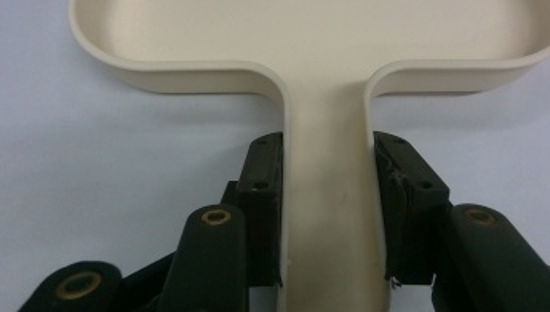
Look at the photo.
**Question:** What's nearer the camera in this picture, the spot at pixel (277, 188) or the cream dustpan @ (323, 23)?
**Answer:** spot at pixel (277, 188)

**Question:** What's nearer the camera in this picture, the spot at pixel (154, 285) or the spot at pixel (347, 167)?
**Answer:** spot at pixel (154, 285)

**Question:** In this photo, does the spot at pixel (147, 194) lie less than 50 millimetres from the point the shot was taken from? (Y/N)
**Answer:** N

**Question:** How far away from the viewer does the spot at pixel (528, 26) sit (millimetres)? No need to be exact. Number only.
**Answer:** 116

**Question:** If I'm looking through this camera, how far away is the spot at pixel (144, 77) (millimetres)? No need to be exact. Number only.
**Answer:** 100

